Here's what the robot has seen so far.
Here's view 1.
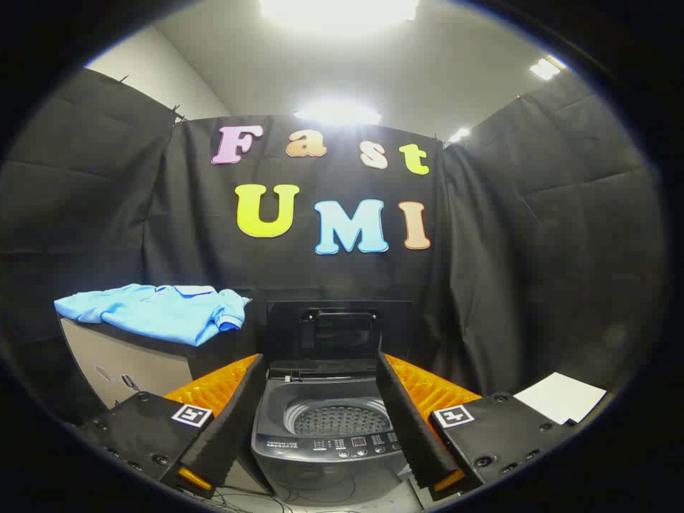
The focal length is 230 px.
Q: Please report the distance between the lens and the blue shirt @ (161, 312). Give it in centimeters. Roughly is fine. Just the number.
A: 28
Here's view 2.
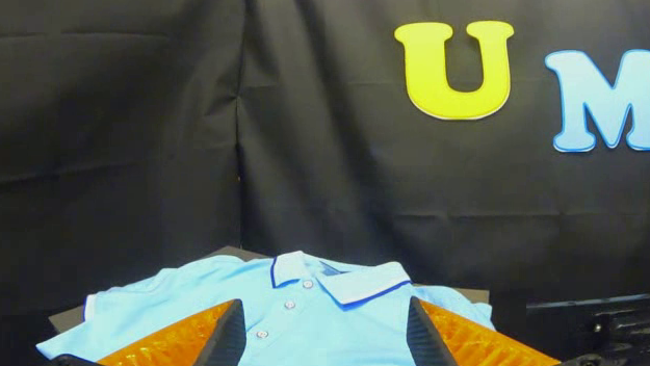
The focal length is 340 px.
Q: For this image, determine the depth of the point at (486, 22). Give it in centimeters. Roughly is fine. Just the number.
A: 75
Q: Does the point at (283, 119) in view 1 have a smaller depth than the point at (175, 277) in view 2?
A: no
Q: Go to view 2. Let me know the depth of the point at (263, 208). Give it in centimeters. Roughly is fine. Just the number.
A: 96
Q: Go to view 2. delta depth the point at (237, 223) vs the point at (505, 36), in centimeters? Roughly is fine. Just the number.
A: 22
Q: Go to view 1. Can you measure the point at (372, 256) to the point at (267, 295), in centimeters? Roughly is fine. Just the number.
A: 55
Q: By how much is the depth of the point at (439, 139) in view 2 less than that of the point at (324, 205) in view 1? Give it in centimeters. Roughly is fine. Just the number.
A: 28
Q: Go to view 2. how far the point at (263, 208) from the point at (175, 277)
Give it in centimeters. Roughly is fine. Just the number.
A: 59
